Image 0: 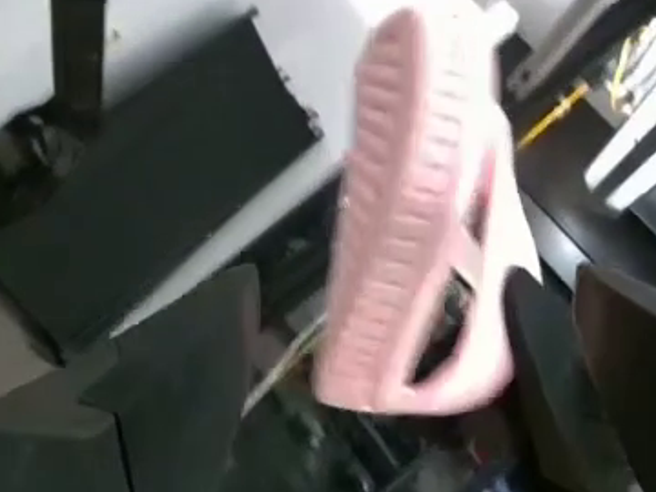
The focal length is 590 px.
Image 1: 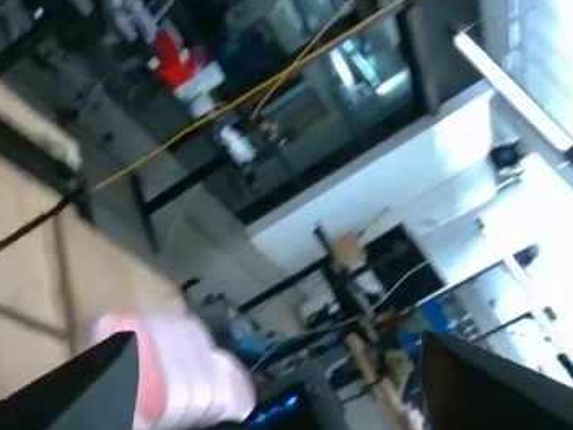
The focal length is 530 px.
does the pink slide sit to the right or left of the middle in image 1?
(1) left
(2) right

(1)

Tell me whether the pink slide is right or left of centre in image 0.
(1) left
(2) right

(2)

